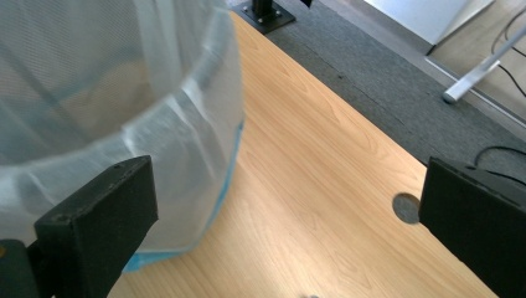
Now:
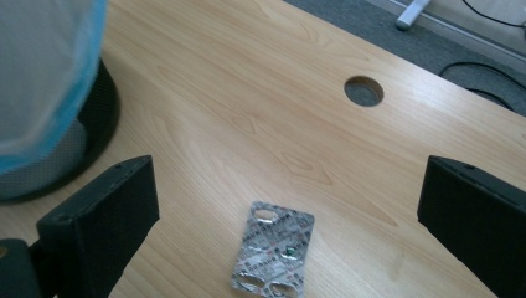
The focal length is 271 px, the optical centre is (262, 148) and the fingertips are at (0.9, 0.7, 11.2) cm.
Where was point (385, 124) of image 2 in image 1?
[421, 244]
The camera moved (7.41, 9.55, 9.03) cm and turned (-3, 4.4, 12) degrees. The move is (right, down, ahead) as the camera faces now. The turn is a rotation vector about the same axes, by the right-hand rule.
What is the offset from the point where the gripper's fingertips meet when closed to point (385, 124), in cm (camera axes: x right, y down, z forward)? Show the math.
Same point in image 1: (421, 244)
Lens distortion: small
Without the rotation = (421, 244) rotated by (3, -4.4, -12) degrees = (406, 194)
Parallax in y = 194 - 124 = 70 px
Pixels from centre = 194 - 148 = 46 px
Depth = (focal length * move down - pixels from centre * move ahead) / parallax = (271 * 9.55 - 46 * 9.03) / 70 = (2588.05 - 415.38) / 70 = 2172.67 / 70 = 31.0 cm
Right of the camera = (x - centre x) * depth / focal length = (385 - 262) * 31.0 / 271 = 14.1 cm
Down from the camera = (y - centre y) * depth / focal length = (124 - 148) * 31.0 / 271 = -2.7 cm
From the fingertips = (right, down, depth) - fingertips = (14.1, -2.7, 31.0) - (0.9, 0.7, 11.2) = (13.2, -3.4, 19.8) cm
Would the fingertips close on that exact spot? no
